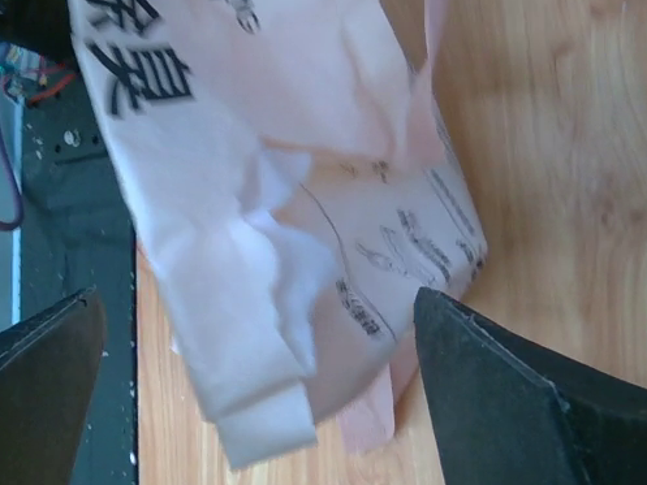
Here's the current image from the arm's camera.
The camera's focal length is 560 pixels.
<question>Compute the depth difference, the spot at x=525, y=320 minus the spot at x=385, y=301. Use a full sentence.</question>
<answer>Relative to the camera, the spot at x=525, y=320 is deeper than the spot at x=385, y=301 by 10.2cm.</answer>
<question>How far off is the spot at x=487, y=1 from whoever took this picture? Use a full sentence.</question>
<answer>The spot at x=487, y=1 appears at a camera distance of 27.1cm.</answer>
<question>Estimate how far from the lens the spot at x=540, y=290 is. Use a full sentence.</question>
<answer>The depth of the spot at x=540, y=290 is 25.6cm.</answer>
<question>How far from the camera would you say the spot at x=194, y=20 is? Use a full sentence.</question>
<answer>From where the picture was taken, the spot at x=194, y=20 is about 15.3cm away.</answer>
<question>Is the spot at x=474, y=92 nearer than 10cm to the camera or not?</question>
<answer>No.</answer>
